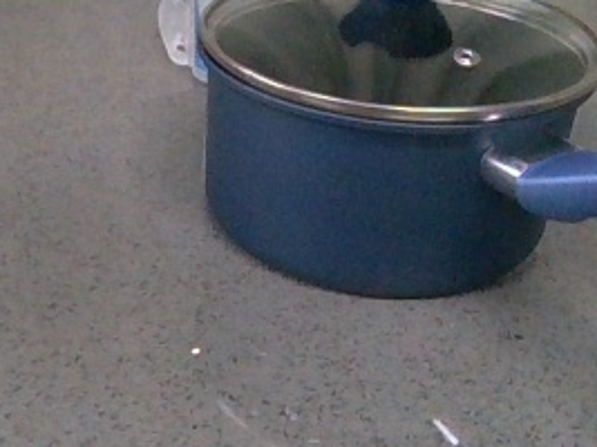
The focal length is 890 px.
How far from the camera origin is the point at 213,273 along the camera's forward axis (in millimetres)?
388

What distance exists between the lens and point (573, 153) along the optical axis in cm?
33.2

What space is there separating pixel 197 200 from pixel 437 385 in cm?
15.8

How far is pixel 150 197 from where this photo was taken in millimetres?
439

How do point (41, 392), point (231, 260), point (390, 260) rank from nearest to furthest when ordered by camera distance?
point (41, 392) → point (390, 260) → point (231, 260)

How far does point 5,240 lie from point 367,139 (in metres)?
0.17

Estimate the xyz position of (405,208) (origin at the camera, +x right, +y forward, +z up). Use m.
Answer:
(0.040, 0.354, 0.006)

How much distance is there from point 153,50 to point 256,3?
20.8 cm

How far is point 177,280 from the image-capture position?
0.38m

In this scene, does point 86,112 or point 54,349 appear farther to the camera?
point 86,112

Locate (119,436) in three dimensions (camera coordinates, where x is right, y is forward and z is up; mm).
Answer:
(-61, 302, -74)

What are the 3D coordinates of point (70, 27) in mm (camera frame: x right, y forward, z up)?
(-165, 628, 142)

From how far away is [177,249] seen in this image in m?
0.40

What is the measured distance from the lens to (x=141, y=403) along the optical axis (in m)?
0.32

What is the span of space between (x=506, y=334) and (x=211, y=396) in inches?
4.90

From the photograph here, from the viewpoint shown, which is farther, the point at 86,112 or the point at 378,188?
the point at 86,112

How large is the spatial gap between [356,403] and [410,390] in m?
0.02

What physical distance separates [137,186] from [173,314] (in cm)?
10.6

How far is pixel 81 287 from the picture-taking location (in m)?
0.37

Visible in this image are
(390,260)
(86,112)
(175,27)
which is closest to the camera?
(390,260)

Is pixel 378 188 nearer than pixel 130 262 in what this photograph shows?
Yes

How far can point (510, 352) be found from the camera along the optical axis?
362 mm

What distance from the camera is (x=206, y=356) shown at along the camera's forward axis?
1.121 ft
